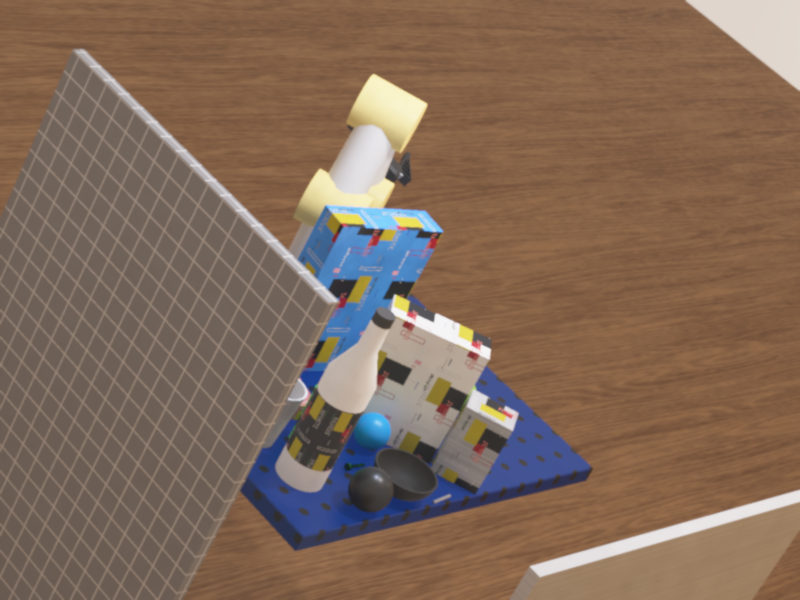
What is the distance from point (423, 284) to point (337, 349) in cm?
194.4

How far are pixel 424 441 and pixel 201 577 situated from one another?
826 mm

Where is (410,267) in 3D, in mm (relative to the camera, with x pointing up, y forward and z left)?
(51, 3518, -16)

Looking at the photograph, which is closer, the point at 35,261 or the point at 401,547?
the point at 35,261

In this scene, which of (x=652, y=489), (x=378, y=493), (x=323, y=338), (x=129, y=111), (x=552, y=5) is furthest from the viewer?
(x=552, y=5)

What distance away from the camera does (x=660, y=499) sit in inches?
201.96

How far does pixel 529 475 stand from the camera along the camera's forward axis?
11.770 ft

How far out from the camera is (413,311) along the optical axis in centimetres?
340.2

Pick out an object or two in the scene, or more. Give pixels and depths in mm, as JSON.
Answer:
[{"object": "ball", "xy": [372, 431], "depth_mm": 3399}, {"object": "bowl", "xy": [407, 474], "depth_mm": 3404}]

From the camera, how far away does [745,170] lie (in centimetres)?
713.1

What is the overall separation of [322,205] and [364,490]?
20.72 inches

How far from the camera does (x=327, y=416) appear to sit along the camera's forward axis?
10.497 ft

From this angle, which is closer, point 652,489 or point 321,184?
point 321,184

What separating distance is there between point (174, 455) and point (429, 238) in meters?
0.687

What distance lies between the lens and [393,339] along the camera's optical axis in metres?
3.385

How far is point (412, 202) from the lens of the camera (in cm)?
584.1

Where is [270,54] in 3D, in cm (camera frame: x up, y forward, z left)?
(67.8, 621.8, 35.8)

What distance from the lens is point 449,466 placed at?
3453 mm
